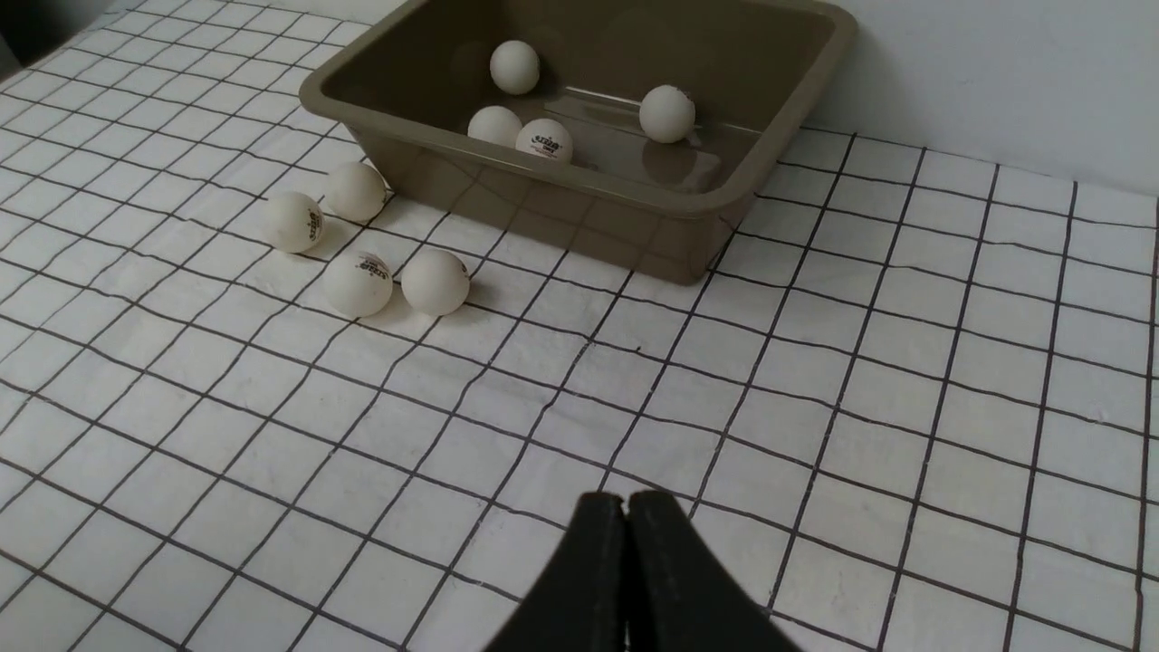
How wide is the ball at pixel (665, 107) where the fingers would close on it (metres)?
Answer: It's about 0.040 metres across.
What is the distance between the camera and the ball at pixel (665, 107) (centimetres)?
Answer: 59.1 centimetres from the camera.
